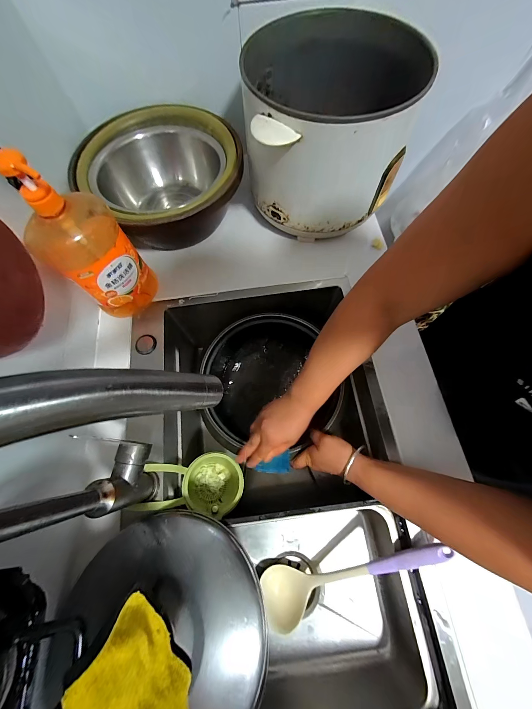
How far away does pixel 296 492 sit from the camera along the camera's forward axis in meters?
0.665

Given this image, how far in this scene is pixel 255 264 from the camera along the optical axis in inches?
21.10

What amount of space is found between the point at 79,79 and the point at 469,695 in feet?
3.897

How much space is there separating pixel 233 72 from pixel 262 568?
96.6 cm

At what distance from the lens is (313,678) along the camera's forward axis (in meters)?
0.379

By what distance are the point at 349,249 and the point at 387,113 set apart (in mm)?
232

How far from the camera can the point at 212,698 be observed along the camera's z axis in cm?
28.7

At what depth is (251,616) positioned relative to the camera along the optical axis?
42.2 cm

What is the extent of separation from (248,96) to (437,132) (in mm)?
593

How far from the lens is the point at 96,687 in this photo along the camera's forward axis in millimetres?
165

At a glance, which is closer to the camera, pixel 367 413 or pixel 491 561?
pixel 491 561

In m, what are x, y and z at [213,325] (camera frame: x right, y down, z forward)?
(-0.120, -0.067, 0.588)

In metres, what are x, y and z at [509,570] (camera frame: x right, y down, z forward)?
(0.251, 0.223, 0.264)

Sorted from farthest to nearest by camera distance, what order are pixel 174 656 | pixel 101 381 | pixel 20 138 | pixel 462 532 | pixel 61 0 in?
pixel 20 138, pixel 61 0, pixel 462 532, pixel 174 656, pixel 101 381

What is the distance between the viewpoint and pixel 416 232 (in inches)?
10.85

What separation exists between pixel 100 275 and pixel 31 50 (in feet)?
1.523

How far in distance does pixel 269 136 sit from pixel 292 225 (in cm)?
16.3

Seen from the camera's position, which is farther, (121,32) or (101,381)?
(121,32)

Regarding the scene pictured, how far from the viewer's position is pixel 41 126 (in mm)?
565

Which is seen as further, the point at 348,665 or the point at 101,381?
the point at 348,665

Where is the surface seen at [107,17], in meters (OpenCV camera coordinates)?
(-0.281, -0.598, 0.454)

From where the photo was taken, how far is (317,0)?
0.437 meters

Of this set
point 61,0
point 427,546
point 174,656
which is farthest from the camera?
point 61,0
